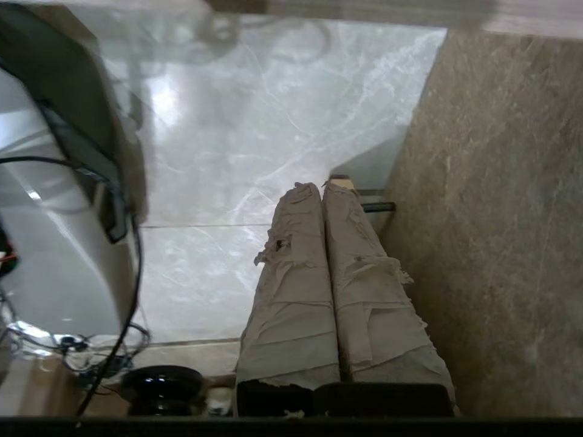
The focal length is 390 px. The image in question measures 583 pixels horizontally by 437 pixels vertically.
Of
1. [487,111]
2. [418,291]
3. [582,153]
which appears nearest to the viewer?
[582,153]

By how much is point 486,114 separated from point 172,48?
1.349 feet

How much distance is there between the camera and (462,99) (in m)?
0.535

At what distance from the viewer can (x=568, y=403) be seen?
1.424 ft

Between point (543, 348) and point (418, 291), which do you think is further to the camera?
point (418, 291)

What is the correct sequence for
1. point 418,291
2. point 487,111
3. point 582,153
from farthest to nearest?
point 418,291 > point 487,111 > point 582,153

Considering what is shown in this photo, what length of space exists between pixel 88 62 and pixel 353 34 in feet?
1.187

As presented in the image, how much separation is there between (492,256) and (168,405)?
1589 millimetres

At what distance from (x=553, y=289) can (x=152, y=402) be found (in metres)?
1.676

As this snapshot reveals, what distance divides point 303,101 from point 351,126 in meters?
0.098

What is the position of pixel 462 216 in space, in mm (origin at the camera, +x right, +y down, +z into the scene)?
(252, -3, 578)

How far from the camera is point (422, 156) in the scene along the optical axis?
657mm

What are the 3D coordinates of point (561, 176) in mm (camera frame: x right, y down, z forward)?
(273, -43, 395)

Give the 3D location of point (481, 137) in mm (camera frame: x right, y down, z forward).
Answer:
(246, -105, 510)

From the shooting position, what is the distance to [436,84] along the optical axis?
23.23 inches

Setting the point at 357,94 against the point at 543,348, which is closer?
the point at 543,348

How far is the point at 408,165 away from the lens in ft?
2.313

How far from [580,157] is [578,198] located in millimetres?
39

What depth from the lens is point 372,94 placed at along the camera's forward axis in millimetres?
609

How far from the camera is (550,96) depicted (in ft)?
1.296

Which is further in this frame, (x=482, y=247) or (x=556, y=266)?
(x=482, y=247)

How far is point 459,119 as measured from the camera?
1.791 ft

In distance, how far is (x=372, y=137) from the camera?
684mm
